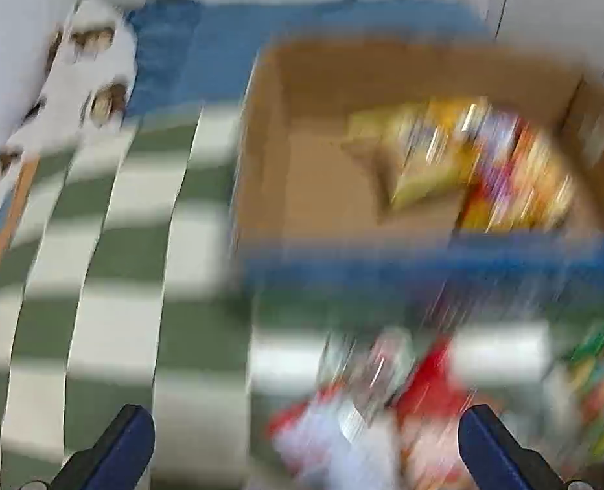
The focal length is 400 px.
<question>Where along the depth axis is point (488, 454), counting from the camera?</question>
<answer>8.0 cm</answer>
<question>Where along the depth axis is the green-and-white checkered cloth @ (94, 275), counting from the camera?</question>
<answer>31.7 cm</answer>
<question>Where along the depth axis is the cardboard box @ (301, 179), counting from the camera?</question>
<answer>35.8 cm</answer>
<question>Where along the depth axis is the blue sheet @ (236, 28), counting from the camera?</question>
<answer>118.6 cm</answer>
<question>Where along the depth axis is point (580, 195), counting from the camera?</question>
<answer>33.1 cm</answer>
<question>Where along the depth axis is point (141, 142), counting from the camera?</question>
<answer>40.9 cm</answer>
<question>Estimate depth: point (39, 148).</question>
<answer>85.7 cm</answer>
